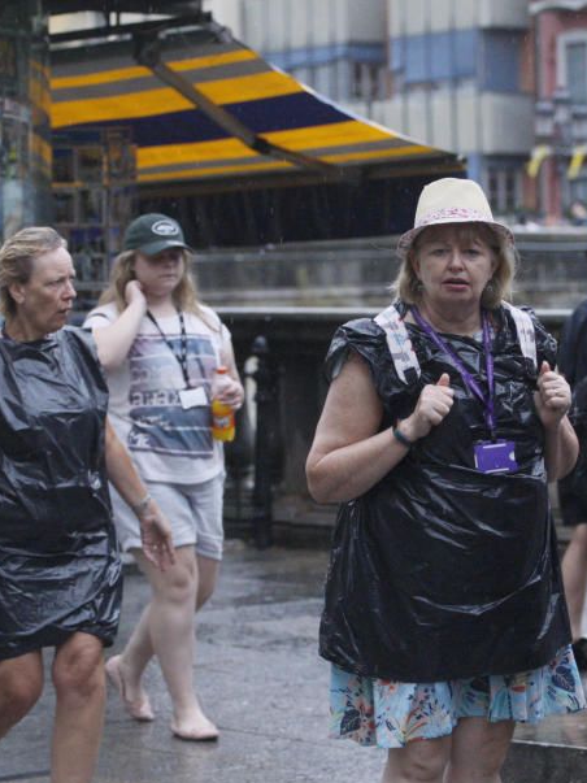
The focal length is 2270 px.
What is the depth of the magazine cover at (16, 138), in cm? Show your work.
Endpoints: (16, 101), (14, 177)
Physical size ≈ 35.8 cm
Size in the image = sqrt((16 - 14)^2 + (177 - 101)^2) = 76 px
Distance = focal length * physical size / size in the image = 2270 * 35.8 / 76 = 1069.3 cm
